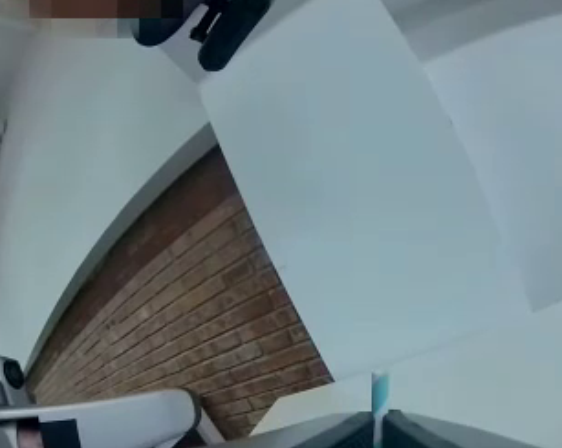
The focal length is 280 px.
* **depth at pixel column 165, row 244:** 97.2 cm.
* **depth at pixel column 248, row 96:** 55.9 cm.
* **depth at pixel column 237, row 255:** 82.6 cm.
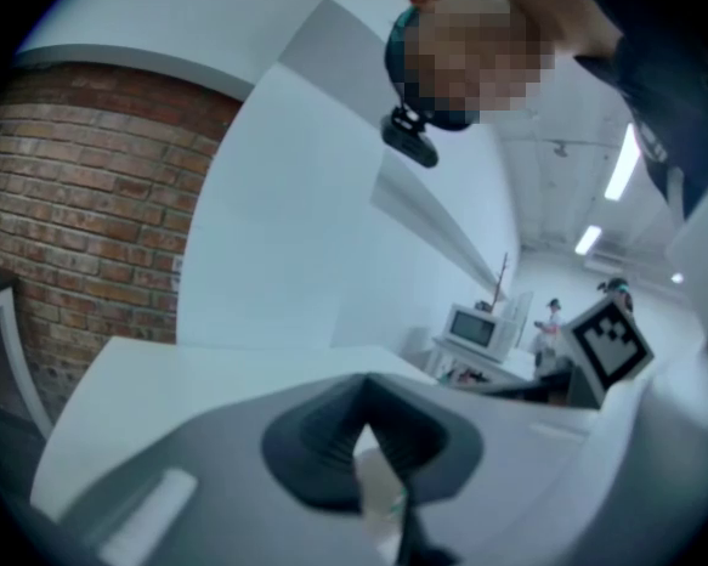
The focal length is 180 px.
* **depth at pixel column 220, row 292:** 34.8 cm.
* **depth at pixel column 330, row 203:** 45.3 cm.
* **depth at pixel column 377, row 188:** 75.0 cm.
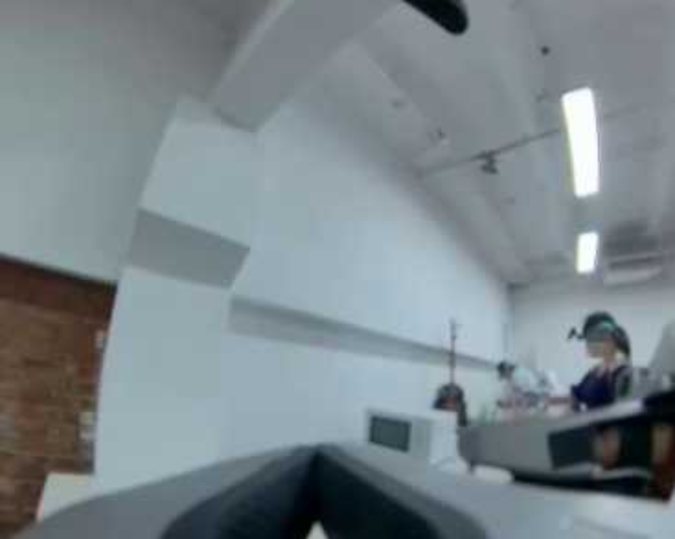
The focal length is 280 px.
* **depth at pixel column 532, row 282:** 487.1 cm.
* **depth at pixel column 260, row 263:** 118.8 cm.
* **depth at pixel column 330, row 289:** 147.0 cm.
